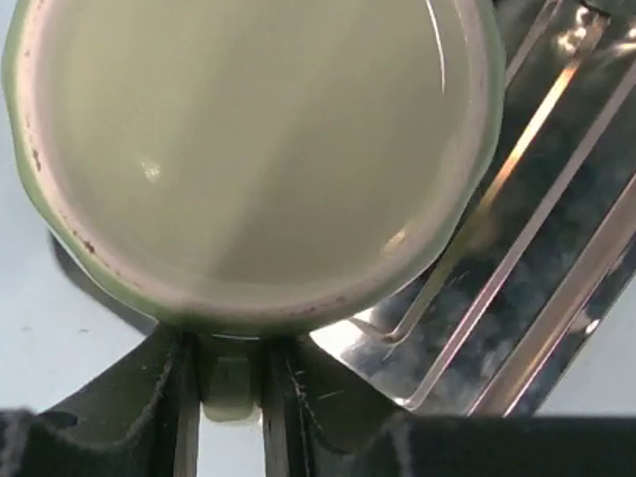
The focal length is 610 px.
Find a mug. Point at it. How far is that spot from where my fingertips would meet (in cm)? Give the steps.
Where the fingertips would meet: at (231, 305), depth: about 14.9 cm
Mug: at (255, 52), depth: about 9.2 cm
Forward = object depth - fingertip depth = 9.2 - 14.9 = -5.7 cm
Right of the fingertips: about 0.4 cm
Down from the fingertips: about -4.5 cm
Total distance = sqrt(forward^2 + right^2 + down^2) = sqrt((-5.7)^2 + 0.4^2 + (-4.5)^2) = 7.3 cm
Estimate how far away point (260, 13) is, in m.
0.091
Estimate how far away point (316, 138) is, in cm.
9.4
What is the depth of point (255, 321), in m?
0.101
